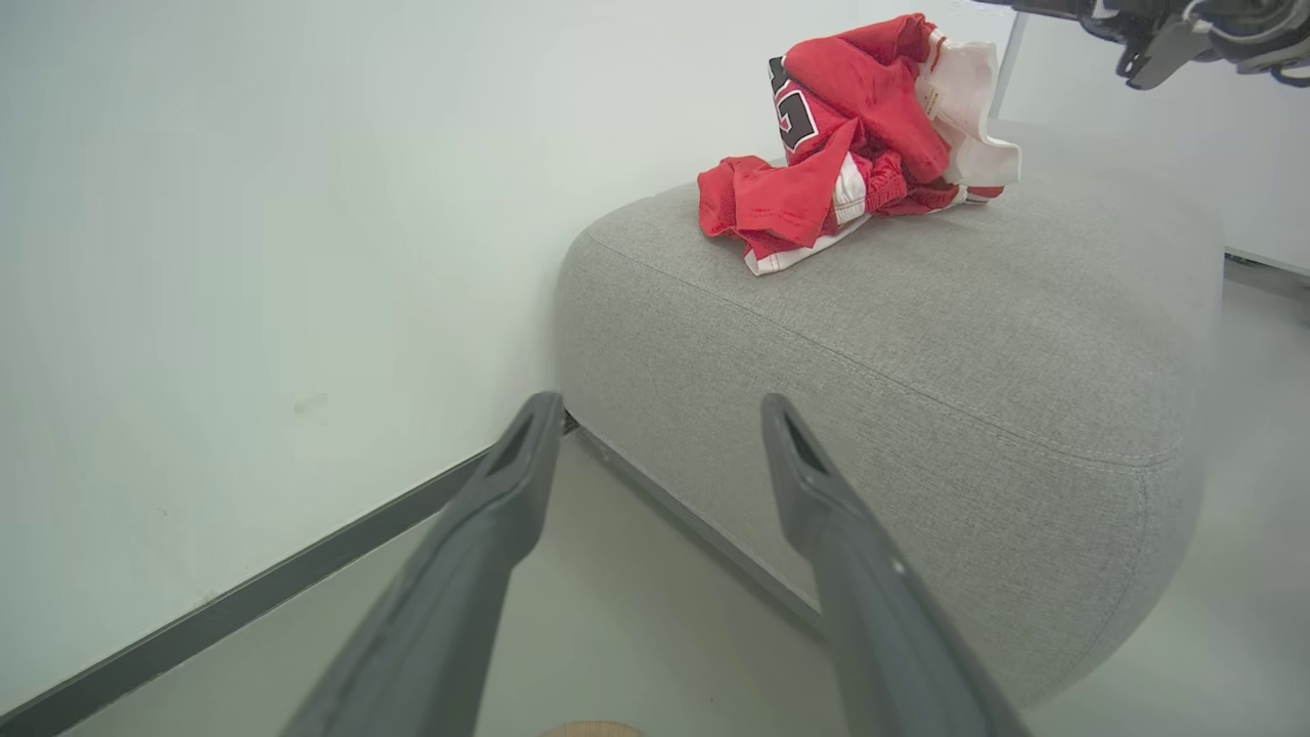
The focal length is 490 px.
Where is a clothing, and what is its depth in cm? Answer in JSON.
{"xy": [880, 88], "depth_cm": 39.5}
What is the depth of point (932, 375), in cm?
32.0
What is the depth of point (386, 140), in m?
0.41
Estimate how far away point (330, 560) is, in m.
0.53
